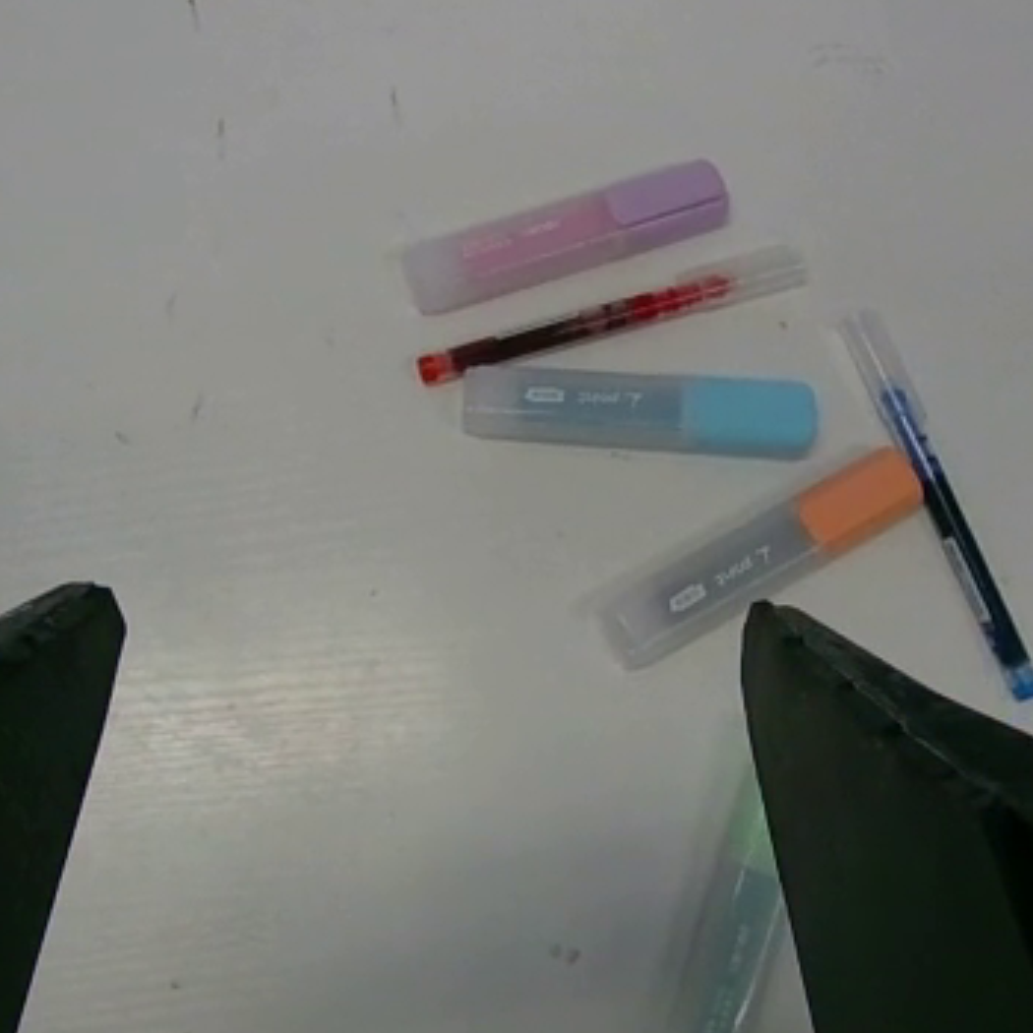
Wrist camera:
**Question:** Can I get the width of the blue highlighter near (512, 405)? (Unit: centimeters)
**Answer:** The physical width of the blue highlighter near (512, 405) comes out to 2.4 cm.

**Question:** the orange highlighter near (780, 541), width
(Unit: centimeters)
**Answer:** Measured across, the orange highlighter near (780, 541) comes to 2.6 cm.

**Question:** The blue highlighter near (512, 405), length end to end? (Unit: centimeters)
**Answer:** Along its longest axis, the blue highlighter near (512, 405) measures 11.7 cm.

**Question:** How far apart, point to point, are the blue highlighter near (512, 405) and the pink-purple highlighter near (677, 202)? (Unit: centimeters)
**Answer:** distance from the blue highlighter near (512, 405) to the pink-purple highlighter near (677, 202) is roughly 9.5 cm

